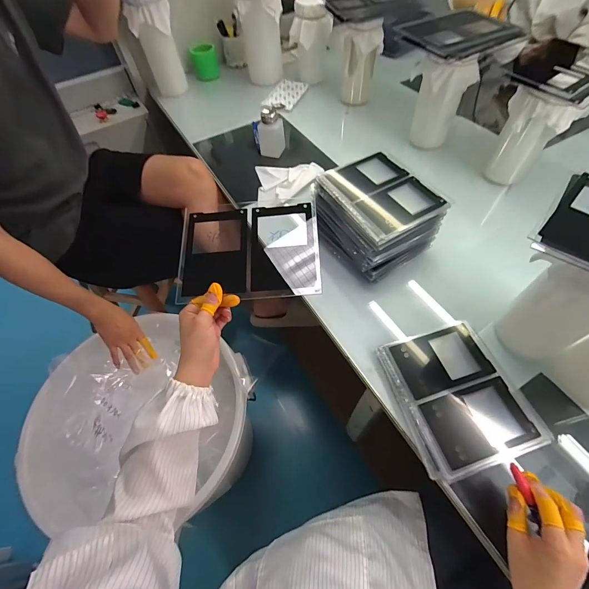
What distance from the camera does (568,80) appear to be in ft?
1.77

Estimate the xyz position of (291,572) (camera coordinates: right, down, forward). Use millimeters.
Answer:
(-4, 362, 405)

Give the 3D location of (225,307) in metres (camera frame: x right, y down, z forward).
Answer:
(-0.095, 0.018, 0.432)

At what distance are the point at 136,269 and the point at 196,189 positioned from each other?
0.36m

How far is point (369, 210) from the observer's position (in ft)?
1.81

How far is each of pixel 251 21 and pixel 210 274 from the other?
80.3cm

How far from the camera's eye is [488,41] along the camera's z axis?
613 millimetres

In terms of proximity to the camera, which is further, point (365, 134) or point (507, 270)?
point (365, 134)

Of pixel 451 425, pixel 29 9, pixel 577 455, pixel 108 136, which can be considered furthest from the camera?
pixel 108 136

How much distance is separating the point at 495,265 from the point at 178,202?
861mm

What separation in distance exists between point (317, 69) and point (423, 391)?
102.8cm

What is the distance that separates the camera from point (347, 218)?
57.6 cm

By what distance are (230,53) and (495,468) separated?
1.43 meters

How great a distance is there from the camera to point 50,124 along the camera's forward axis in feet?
2.30

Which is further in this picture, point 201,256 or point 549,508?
point 201,256

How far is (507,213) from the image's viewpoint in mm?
775

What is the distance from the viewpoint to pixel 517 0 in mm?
982

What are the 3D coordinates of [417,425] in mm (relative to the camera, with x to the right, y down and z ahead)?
(179, 191, 453)

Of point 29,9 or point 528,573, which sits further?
point 29,9

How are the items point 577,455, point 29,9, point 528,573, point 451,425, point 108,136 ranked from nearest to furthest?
point 528,573
point 451,425
point 29,9
point 577,455
point 108,136

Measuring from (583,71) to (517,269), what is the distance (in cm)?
41.8

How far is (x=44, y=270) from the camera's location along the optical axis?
2.163ft

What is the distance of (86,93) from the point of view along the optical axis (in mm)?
1173
